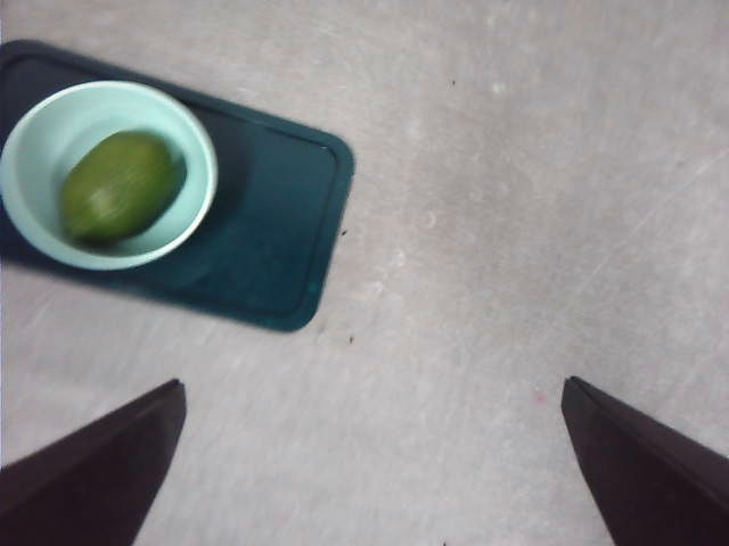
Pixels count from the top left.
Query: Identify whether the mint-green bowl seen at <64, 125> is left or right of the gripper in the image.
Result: left
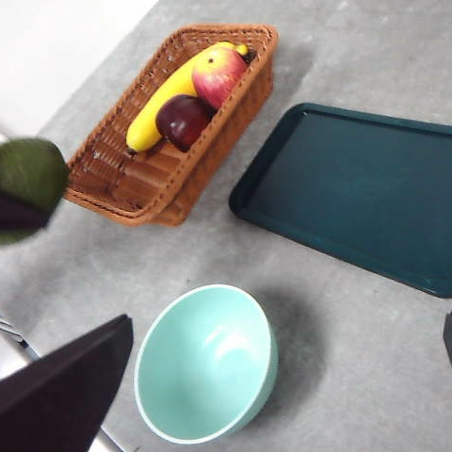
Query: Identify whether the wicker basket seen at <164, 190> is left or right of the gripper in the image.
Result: left
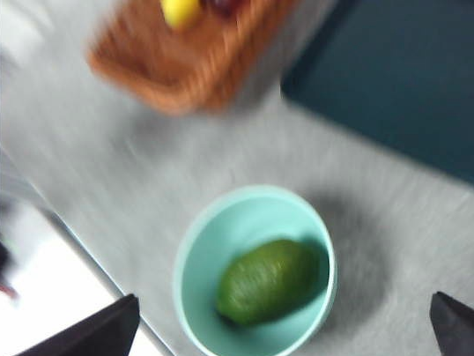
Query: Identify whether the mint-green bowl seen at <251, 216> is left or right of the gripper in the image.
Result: left
